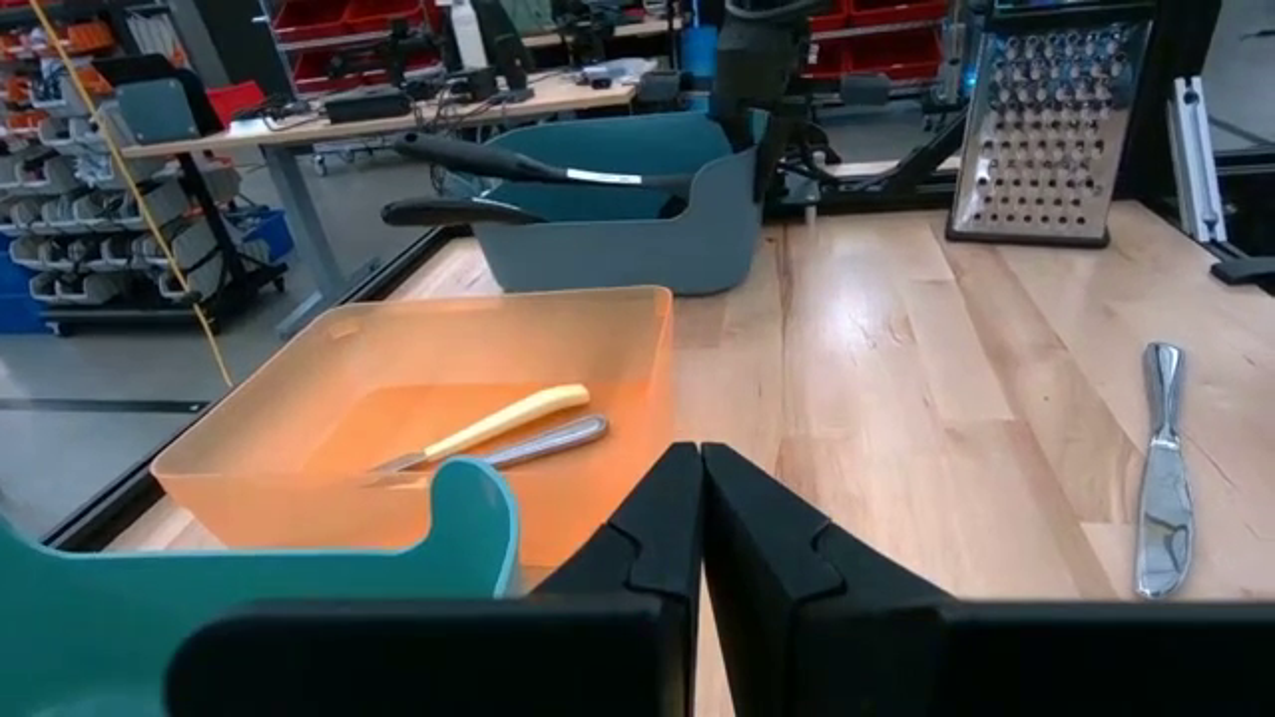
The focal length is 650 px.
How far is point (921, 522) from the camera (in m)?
0.324
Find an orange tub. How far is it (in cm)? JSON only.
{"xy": [395, 369], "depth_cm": 48.5}
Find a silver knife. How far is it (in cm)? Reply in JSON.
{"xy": [1166, 520], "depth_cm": 30.3}
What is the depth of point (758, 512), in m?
0.077
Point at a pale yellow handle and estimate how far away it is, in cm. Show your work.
Pixel: (546, 401)
Opposite edges: (425, 450), (587, 388)
Span in pixels = √((587 − 425)² + (450 − 388)²) = 173 px
Actual span ≈ 11.1 cm
Depth = focal length × actual span / span in pixels = 650 × 11.1 / 173 = 41.7 cm
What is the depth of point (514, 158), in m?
0.584
